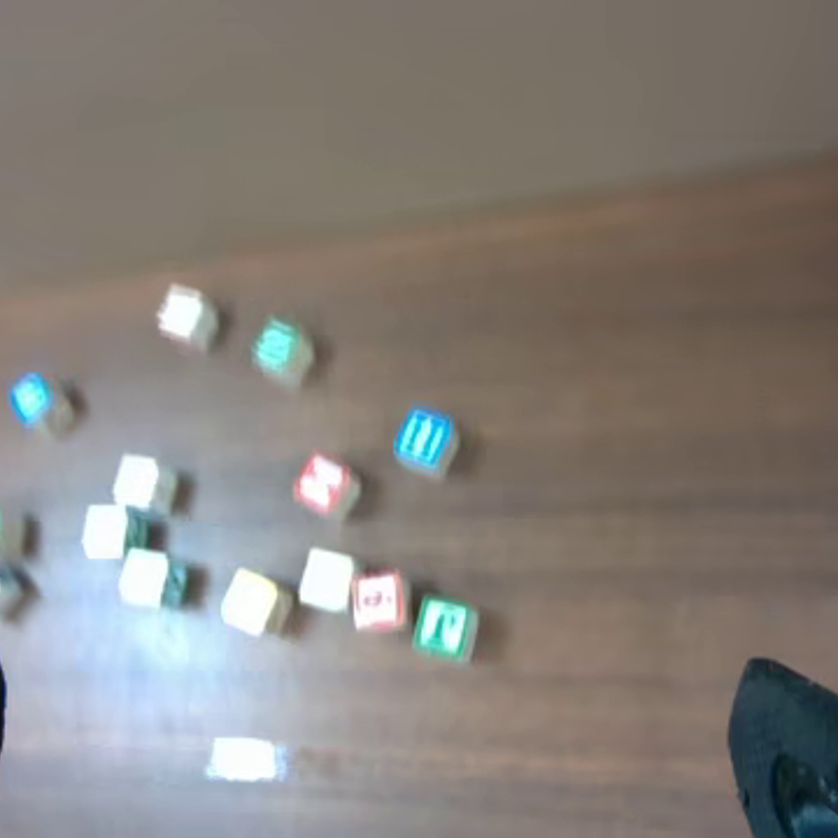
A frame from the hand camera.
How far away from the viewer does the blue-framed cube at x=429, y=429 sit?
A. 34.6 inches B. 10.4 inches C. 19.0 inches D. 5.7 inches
C. 19.0 inches

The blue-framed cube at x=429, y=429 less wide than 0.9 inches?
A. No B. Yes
A. No

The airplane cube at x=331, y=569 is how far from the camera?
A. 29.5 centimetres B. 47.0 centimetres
B. 47.0 centimetres

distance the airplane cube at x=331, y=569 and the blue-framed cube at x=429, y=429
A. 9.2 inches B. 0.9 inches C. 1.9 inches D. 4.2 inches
D. 4.2 inches

